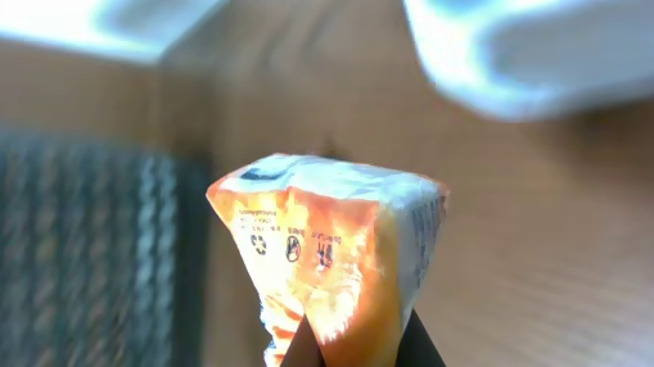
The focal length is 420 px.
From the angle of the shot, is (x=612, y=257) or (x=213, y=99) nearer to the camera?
(x=612, y=257)

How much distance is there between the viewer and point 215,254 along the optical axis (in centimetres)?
49.7

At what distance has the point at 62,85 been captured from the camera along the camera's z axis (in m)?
0.744

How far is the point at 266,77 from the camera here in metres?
0.393

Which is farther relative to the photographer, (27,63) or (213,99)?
(27,63)

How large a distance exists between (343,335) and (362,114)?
0.704 ft

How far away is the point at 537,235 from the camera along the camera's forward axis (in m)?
0.170

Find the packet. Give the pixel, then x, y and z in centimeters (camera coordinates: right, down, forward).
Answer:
[328, 254], at (0.0, 1.1, 6.7)

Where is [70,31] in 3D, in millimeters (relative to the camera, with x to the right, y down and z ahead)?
(-414, -246, 693)

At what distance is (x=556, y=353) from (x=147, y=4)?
61.5 cm

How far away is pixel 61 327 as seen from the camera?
16.64 inches

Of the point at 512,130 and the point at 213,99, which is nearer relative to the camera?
the point at 512,130

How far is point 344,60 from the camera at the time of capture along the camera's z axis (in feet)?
0.949

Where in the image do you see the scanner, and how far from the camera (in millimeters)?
(572, 23), 110 millimeters

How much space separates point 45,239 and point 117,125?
0.450 metres

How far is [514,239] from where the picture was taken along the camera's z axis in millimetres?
179

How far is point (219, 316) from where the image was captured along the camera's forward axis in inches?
18.97

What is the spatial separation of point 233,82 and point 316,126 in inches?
7.48

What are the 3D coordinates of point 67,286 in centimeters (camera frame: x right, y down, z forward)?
(-25.5, 10.2, 42.1)
